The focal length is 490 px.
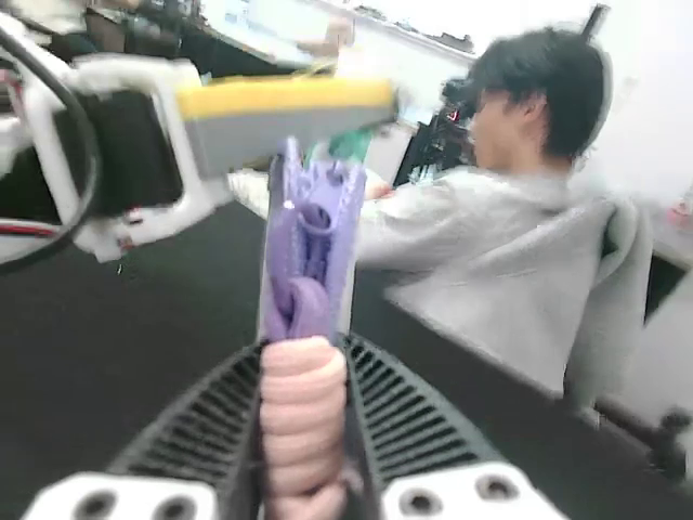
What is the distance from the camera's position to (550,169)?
29.91 inches

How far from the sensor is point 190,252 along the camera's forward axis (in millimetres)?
573

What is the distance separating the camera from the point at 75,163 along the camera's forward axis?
0.164m

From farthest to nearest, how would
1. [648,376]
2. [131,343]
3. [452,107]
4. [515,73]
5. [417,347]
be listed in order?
[648,376] > [452,107] > [515,73] > [417,347] > [131,343]

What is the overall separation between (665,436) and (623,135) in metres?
1.022

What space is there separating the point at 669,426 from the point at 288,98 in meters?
1.743

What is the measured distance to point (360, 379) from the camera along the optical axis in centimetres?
10.8

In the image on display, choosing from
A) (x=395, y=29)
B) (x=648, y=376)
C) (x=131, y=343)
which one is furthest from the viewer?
(x=395, y=29)

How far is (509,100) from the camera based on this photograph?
2.433ft

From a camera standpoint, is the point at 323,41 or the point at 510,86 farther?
the point at 323,41

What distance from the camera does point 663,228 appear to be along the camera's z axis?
4.871ft

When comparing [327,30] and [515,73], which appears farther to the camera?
[327,30]

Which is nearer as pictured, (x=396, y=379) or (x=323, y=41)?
(x=396, y=379)

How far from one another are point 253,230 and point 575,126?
1.614 ft

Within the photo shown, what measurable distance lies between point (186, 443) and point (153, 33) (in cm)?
249.6

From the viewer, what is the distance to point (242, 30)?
265.4cm

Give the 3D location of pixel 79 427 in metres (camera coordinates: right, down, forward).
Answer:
(-0.186, 0.123, 0.352)

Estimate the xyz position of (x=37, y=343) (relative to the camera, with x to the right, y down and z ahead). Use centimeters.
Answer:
(-24.6, 7.3, 40.0)

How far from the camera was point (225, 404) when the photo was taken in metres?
0.101

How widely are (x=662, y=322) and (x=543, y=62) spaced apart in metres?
1.235

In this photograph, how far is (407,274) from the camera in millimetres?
750

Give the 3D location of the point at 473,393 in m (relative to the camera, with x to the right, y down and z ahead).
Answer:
(0.141, 0.147, 0.519)
